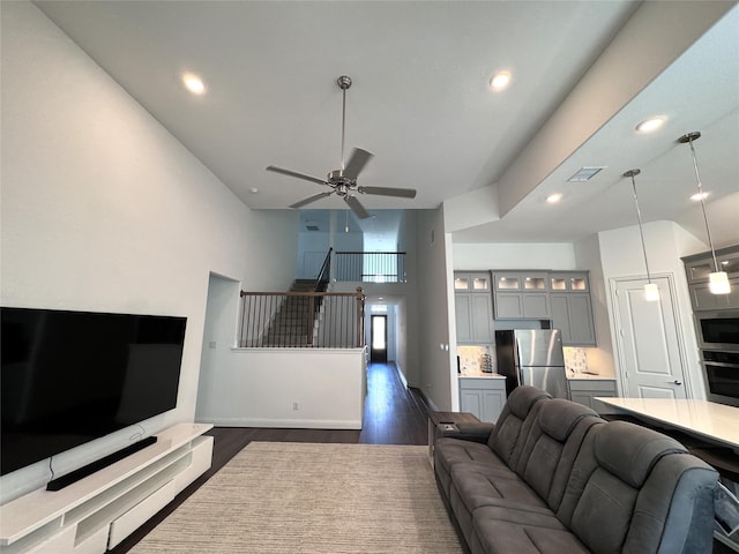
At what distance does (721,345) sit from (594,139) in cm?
357

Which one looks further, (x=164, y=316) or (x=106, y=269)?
(x=164, y=316)

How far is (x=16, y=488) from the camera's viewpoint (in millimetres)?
1838

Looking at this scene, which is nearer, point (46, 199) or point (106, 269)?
point (46, 199)

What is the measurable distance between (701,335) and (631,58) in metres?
4.14

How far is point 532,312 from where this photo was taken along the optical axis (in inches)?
198

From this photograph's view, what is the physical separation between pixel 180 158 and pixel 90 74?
1106mm

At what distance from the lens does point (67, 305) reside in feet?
7.18

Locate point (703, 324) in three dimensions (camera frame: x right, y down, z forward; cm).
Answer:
(461, 66, 396)

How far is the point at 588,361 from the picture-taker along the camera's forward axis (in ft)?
16.8

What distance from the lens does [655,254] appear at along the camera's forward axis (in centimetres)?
450

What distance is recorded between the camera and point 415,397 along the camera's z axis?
671cm

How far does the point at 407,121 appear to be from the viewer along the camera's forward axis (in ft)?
9.86

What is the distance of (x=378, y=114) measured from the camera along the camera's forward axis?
9.52 feet

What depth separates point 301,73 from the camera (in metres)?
2.44

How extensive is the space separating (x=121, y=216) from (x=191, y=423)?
99.2 inches

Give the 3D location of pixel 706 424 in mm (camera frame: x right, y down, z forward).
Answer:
(2668, 1167, 2277)

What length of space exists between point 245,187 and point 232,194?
0.34m

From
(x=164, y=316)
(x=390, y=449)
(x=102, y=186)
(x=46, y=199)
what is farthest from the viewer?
(x=390, y=449)

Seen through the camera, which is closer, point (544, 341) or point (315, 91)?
point (315, 91)

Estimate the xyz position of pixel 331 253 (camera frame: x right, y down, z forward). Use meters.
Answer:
(-1.18, -0.74, 9.00)

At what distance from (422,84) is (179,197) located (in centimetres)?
296

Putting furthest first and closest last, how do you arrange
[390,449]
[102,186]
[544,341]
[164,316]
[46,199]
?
[544,341] > [390,449] > [164,316] > [102,186] > [46,199]
